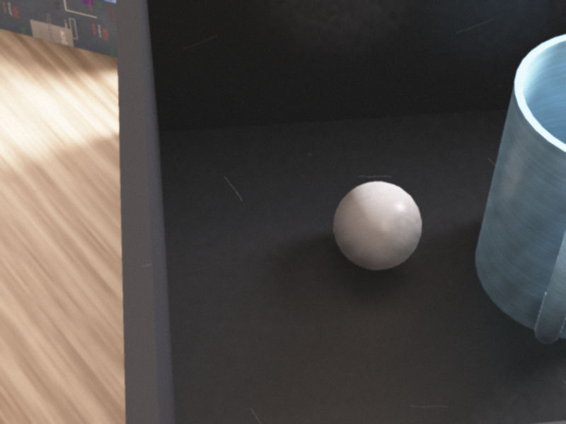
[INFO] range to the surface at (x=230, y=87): 21.7 in
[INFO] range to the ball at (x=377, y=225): 19.0 in
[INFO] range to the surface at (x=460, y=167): 21.9 in
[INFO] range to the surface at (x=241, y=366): 18.6 in
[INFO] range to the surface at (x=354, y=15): 20.8 in
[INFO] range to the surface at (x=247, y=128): 22.5 in
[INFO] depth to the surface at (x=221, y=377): 18.5 in
